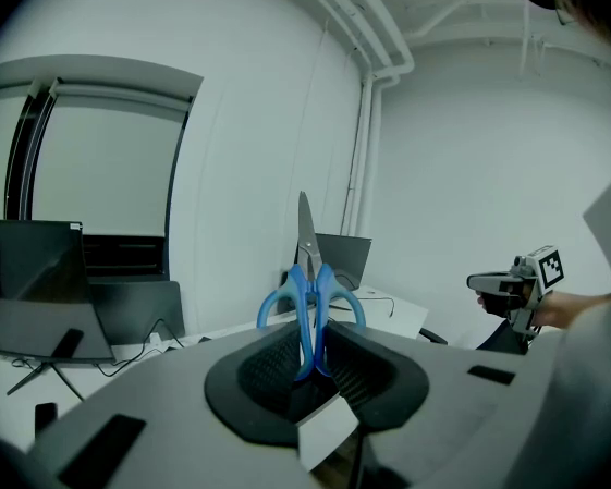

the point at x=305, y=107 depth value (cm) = 80
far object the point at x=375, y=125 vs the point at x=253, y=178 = point at x=375, y=125
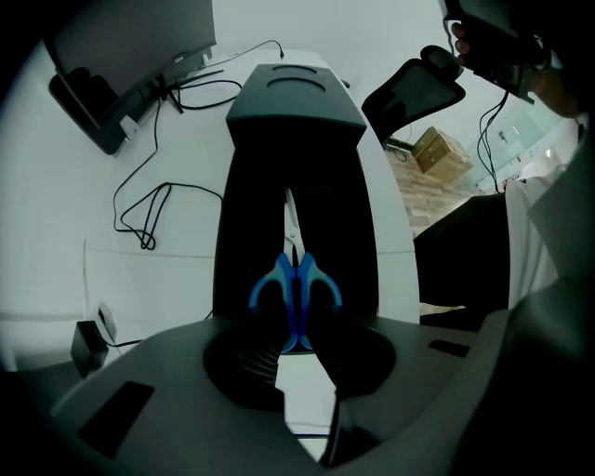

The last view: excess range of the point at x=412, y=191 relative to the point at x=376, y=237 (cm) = 101
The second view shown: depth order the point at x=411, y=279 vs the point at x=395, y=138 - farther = point at x=395, y=138
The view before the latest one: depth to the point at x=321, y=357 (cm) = 10
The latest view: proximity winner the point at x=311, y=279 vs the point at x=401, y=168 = point at x=311, y=279
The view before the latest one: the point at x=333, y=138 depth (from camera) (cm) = 101
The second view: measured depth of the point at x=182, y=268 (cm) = 13
